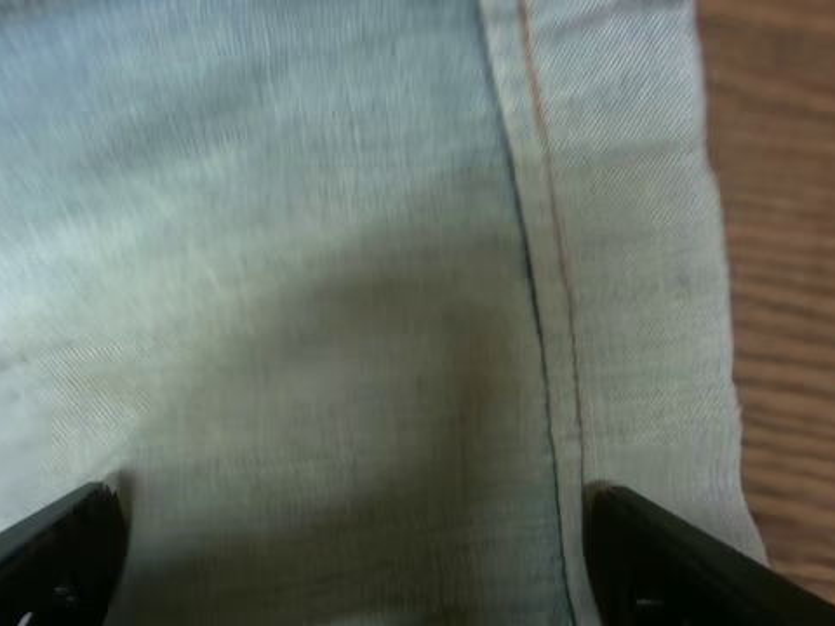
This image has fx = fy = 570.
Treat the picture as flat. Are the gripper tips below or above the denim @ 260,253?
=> Below
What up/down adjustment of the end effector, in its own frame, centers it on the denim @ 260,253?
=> Up 1.4 inches
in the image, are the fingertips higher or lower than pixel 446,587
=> Higher
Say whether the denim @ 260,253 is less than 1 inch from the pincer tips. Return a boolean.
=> False
